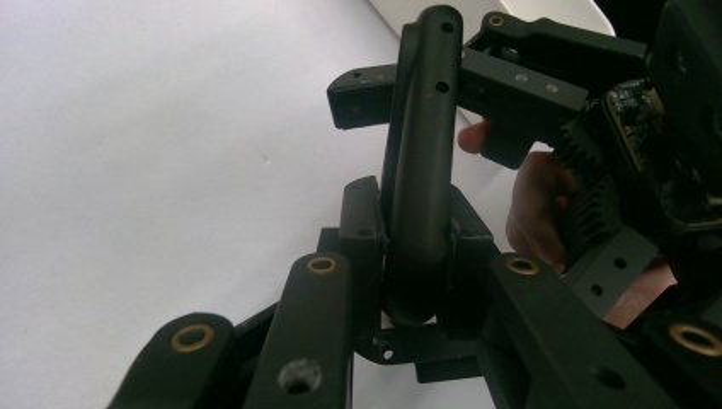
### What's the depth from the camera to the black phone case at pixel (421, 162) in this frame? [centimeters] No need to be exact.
9 centimeters.

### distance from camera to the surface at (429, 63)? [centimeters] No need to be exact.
10 centimeters.

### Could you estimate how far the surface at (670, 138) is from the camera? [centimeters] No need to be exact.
11 centimeters.

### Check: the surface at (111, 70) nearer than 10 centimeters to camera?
No.

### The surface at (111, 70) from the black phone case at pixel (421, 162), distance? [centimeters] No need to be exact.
23 centimeters.

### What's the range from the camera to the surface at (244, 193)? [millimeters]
238 millimeters.

